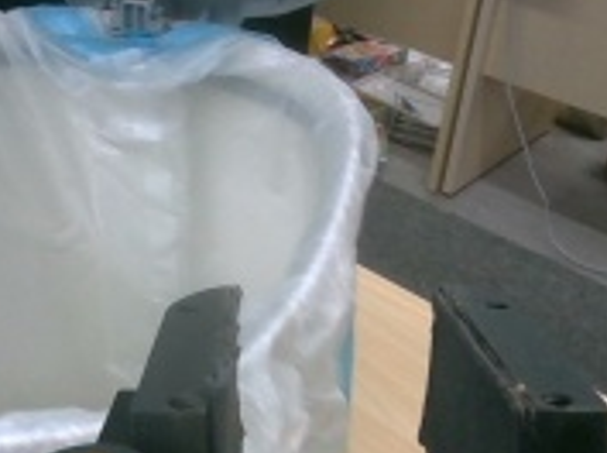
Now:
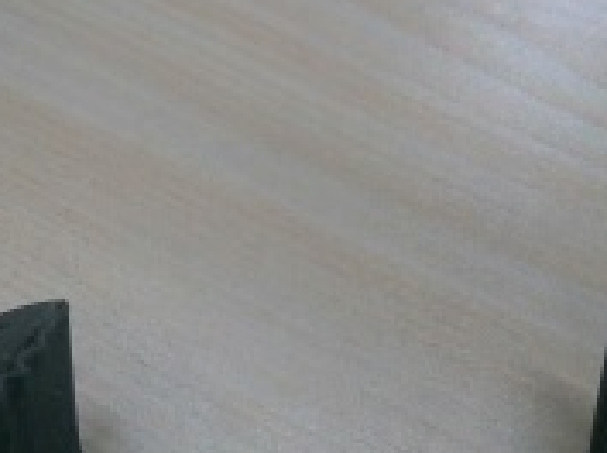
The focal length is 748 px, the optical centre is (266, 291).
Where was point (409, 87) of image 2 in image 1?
out of view
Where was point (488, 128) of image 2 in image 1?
out of view
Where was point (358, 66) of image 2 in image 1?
out of view
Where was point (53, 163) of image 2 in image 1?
out of view
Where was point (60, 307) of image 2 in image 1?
on the gripper
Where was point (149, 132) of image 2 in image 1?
out of view
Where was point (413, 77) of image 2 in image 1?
out of view
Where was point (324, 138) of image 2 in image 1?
out of view
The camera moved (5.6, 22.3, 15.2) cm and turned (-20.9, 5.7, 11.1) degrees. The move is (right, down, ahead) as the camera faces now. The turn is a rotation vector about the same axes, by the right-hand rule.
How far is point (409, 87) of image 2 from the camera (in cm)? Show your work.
Match in image 1: out of view, so can't triangulate
Depth by eye ≈ 14.2 cm
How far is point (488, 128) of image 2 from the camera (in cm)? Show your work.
Match in image 1: out of view, so can't triangulate
Depth by eye ≈ 13.7 cm
